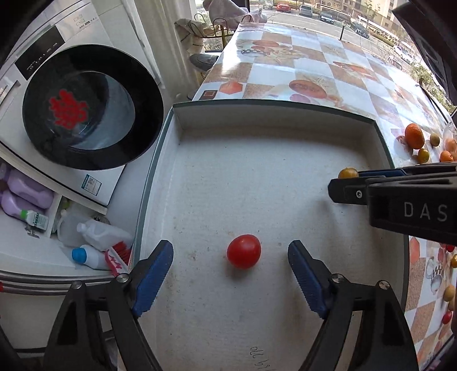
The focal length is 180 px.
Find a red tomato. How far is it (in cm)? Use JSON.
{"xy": [243, 250], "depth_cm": 10.9}
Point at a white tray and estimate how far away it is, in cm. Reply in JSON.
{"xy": [235, 168], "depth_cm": 15.1}
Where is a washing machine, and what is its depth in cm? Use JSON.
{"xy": [105, 102], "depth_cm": 56.9}
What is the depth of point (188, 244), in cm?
13.2
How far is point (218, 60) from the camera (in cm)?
23.0
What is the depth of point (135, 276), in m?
0.072
